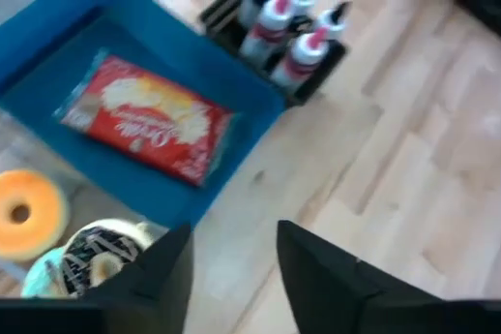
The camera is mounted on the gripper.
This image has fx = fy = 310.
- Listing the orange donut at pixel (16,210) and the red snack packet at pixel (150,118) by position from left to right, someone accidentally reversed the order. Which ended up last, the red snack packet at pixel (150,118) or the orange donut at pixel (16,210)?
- the orange donut
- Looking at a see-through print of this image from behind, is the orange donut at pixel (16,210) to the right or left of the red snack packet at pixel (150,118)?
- right
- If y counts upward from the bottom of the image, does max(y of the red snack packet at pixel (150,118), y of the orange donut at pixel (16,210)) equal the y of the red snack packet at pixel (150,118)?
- yes
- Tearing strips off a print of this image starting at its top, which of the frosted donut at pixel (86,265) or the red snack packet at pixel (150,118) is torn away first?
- the red snack packet
